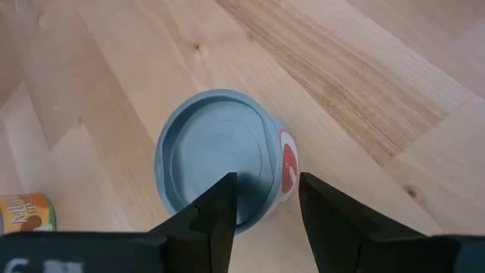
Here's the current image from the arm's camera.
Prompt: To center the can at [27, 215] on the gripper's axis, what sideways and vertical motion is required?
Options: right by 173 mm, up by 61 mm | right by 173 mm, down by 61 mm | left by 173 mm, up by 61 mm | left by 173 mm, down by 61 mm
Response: left by 173 mm, down by 61 mm

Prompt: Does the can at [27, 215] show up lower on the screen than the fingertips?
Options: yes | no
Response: yes

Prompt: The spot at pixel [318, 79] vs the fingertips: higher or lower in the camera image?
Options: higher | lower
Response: higher

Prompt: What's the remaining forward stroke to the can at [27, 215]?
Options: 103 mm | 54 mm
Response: 54 mm

